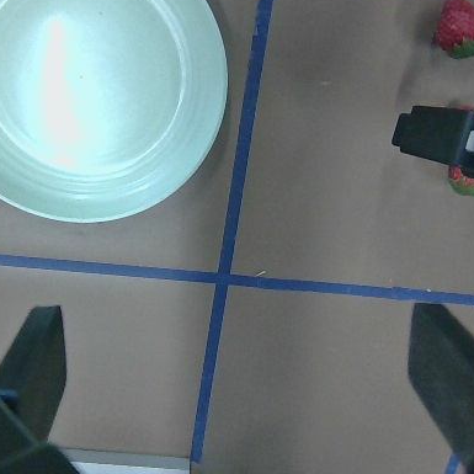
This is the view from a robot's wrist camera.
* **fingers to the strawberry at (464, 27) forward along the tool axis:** 23 cm
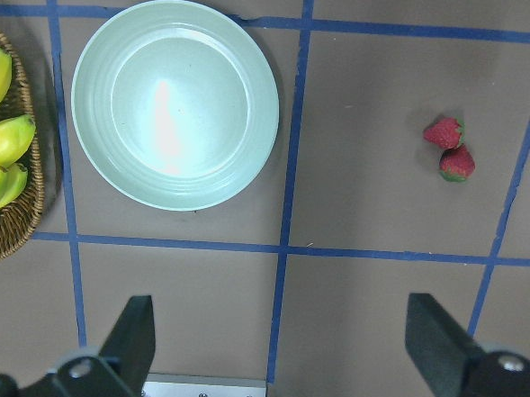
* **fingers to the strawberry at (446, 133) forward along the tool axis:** 26 cm
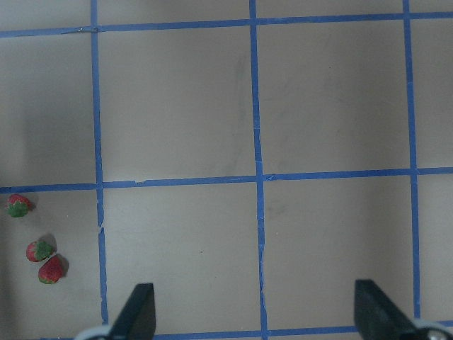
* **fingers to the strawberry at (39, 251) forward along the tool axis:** 30 cm
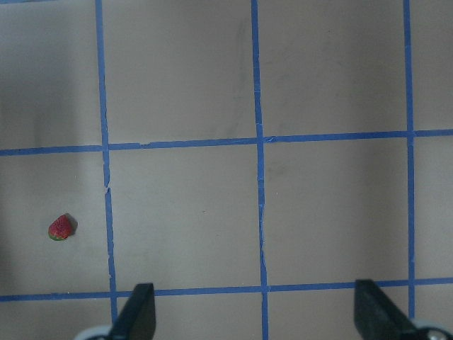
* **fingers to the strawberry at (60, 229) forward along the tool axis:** 33 cm
